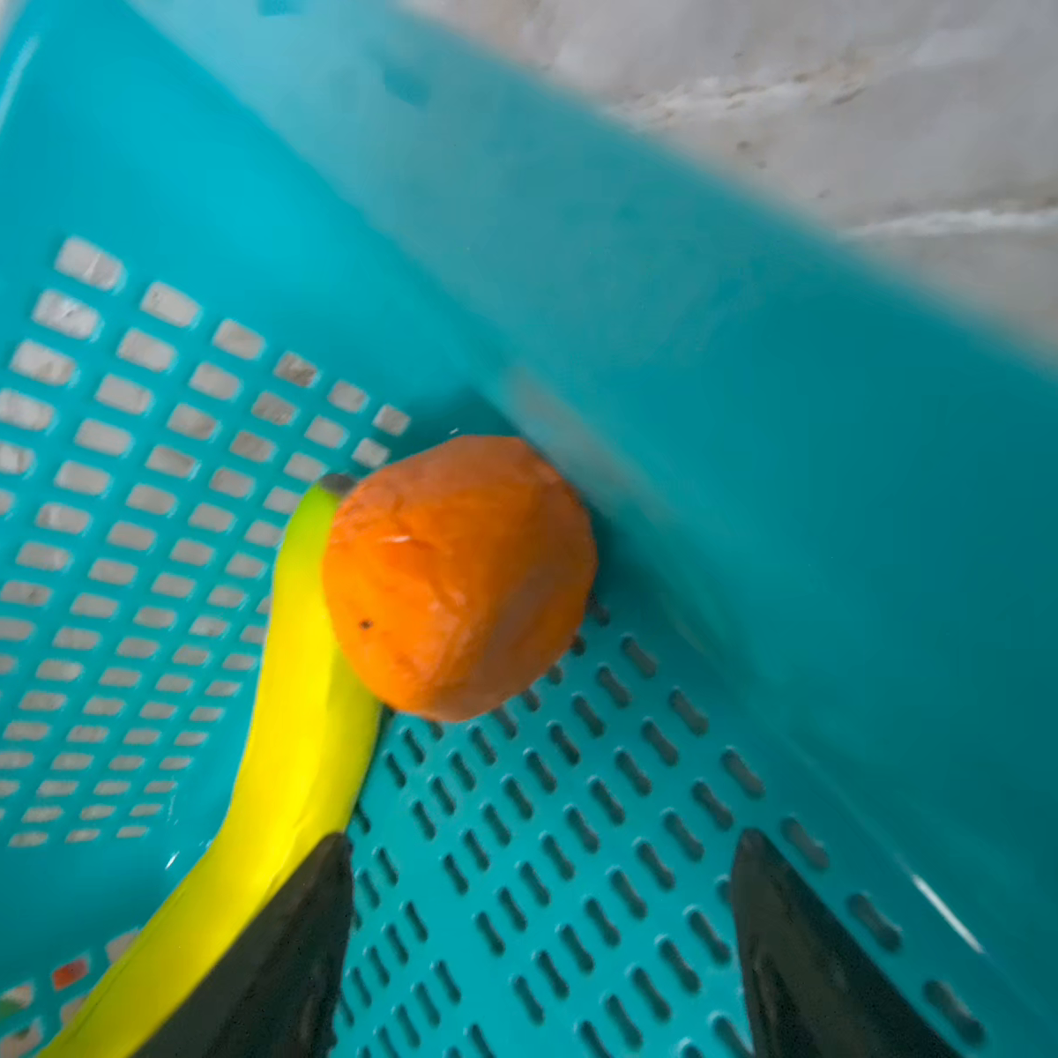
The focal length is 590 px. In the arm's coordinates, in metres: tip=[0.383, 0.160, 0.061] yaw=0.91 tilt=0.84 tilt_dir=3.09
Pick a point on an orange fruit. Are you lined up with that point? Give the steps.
Orange fruit: at (458, 570)
Going straight down, the gripper lands at: (640, 801)
Gap right in the picture ≈ -0.011 m
Gap up in the picture ≈ 0.043 m
Picture right, in the arm's axes = (cos(yaw), sin(yaw)) = (cos(0.91), sin(0.91)) = (0.614, 0.790)
Picture up, in the arm's axes = (-sin(yaw), cos(yaw)) = (-0.790, 0.614)
Move = gap right · picture right + gap up · picture up = -0.011 · (0.614, 0.790) + 0.043 · (-0.790, 0.614) = (-0.041, 0.018) m
New position = tip + move = (0.383, 0.160) + (-0.041, 0.018) = (0.342, 0.178) m
Length of the move = √((-0.041)² + 0.018²) = 0.045 m
Lined up (within 0.02 m)? 0.045 ≥ 0.02, so no
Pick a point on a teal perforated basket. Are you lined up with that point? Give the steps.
Teal perforated basket: at (269, 266)
Going straight down, the gripper lands at: (640, 801)
Gap right in the picture ≈ -0.054 m
Gap up in the picture ≈ 0.106 m
Picture right, in the arm's axes = (cos(yaw), sin(yaw)) = (cos(0.91), sin(0.91)) = (0.614, 0.790)
Picture up, in the arm's axes = (-sin(yaw), cos(yaw)) = (-0.790, 0.614)
Move = gap right · picture right + gap up · picture up = -0.054 · (0.614, 0.790) + 0.106 · (-0.790, 0.614) = (-0.117, 0.022) m
New position = tip + move = (0.383, 0.160) + (-0.117, 0.022) = (0.266, 0.182) m
Length of the move = √((-0.117)² + 0.022²) = 0.119 m
Lined up (within 0.02 m)? 0.119 ≥ 0.02, so no
